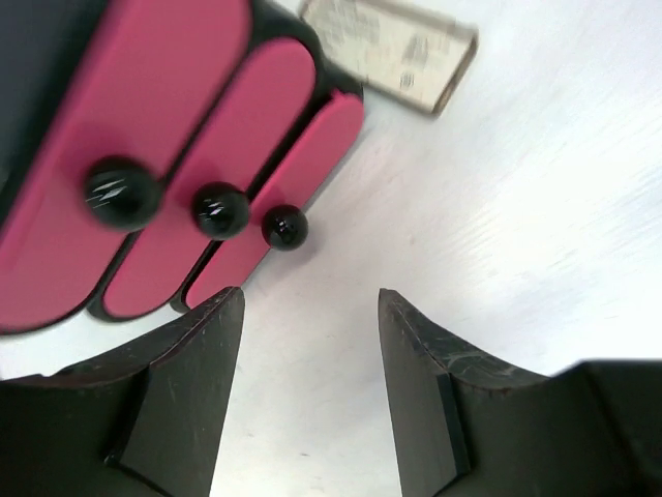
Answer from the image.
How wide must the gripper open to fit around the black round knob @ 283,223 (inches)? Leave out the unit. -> 1.2
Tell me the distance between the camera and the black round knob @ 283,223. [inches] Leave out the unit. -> 10.3
